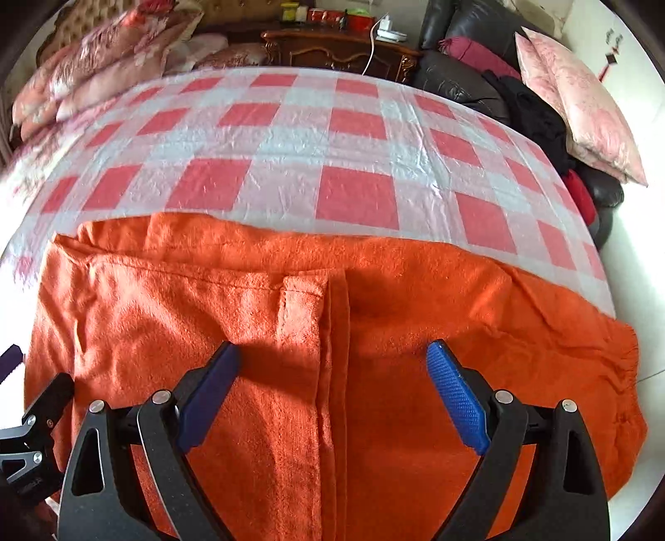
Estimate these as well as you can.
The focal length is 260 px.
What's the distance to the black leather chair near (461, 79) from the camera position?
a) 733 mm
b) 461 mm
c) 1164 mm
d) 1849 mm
b

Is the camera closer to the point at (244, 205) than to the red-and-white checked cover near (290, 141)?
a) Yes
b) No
a

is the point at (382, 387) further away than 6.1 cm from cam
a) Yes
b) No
a

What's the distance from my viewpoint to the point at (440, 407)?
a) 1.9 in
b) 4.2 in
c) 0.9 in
b

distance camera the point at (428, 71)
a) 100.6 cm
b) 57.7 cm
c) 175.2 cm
b

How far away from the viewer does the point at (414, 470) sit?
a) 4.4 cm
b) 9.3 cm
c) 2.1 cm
b

